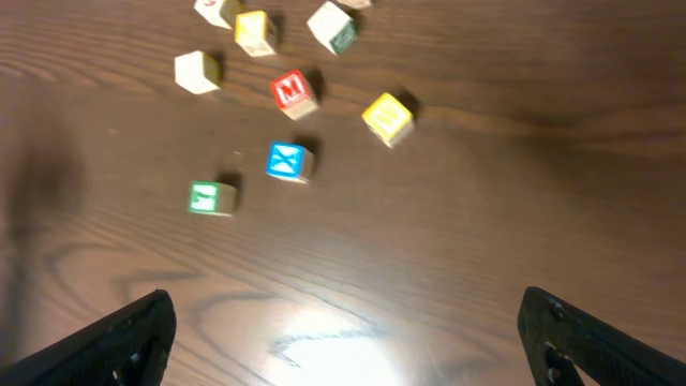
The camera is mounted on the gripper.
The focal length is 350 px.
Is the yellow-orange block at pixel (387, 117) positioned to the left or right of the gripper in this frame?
right
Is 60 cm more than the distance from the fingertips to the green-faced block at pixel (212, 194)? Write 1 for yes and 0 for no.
1
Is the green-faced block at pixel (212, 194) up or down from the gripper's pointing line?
down
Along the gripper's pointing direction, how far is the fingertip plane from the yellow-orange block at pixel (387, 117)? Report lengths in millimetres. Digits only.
219
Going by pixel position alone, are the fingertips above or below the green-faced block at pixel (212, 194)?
below
